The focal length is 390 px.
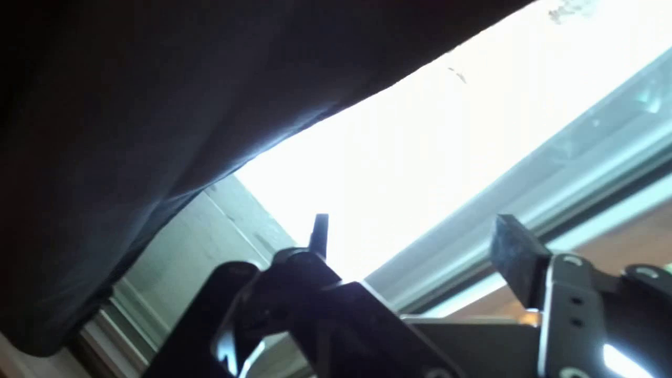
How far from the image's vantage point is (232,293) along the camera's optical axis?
0.102 meters

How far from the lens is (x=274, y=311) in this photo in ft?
0.379

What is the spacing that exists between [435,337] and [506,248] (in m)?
0.074

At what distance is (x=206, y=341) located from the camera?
3.36 inches

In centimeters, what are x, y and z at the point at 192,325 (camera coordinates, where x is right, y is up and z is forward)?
(-3.4, -3.2, 9.1)

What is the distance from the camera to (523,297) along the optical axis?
135 mm

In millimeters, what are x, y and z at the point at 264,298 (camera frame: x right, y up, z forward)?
(-21, -32, 113)

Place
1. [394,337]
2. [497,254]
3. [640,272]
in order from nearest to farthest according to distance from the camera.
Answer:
[394,337], [640,272], [497,254]

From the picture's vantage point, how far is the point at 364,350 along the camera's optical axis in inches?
3.17

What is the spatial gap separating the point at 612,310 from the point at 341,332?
8.3 centimetres

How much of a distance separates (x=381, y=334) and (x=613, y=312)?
0.259ft

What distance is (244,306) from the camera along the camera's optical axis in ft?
0.333

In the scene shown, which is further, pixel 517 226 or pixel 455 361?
pixel 517 226

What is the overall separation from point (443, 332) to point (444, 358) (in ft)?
0.064

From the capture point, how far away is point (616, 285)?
4.55 inches

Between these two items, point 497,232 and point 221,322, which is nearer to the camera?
point 221,322

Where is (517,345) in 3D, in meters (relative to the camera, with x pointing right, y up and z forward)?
(0.041, -0.035, 0.087)

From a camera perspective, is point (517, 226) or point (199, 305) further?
point (517, 226)

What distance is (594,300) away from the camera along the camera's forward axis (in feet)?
0.307

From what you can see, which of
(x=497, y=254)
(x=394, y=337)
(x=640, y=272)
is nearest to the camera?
(x=394, y=337)

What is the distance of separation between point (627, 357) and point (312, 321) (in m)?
0.094

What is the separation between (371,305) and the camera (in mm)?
91

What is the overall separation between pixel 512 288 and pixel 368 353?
88 mm
